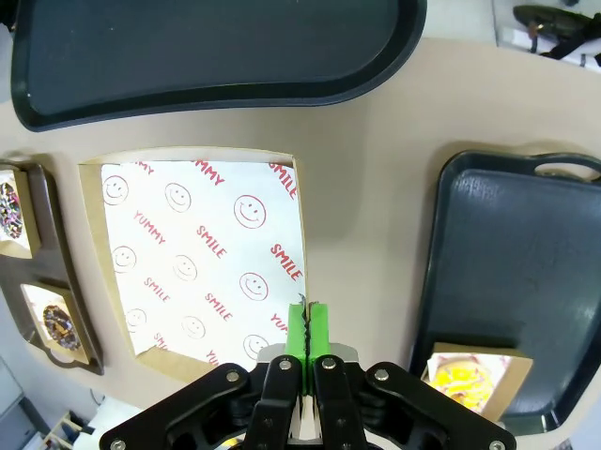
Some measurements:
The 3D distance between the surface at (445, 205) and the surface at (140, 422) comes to 296mm.
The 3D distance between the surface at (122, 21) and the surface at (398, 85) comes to 310mm.
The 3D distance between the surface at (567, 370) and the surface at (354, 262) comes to 352mm.
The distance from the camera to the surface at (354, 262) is 346mm.
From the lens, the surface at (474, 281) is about 325mm away.
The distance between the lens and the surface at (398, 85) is 277mm.
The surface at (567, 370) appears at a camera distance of 344mm.
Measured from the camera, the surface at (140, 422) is 72mm away.
